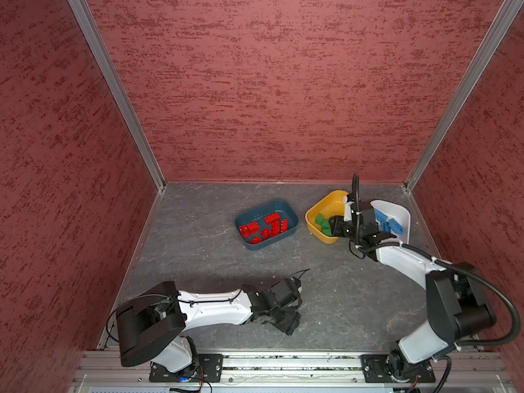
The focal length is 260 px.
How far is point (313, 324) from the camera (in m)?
0.84
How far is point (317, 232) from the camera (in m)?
0.99
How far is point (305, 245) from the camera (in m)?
1.03
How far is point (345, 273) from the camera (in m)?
0.96
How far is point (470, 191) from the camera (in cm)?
89.2
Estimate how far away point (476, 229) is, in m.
0.86
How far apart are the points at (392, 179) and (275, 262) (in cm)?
71.7
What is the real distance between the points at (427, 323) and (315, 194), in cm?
74.8
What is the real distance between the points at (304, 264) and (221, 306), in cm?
49.4
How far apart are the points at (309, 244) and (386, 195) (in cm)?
45.1
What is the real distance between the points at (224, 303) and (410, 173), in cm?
107.4
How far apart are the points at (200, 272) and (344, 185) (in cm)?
74.9
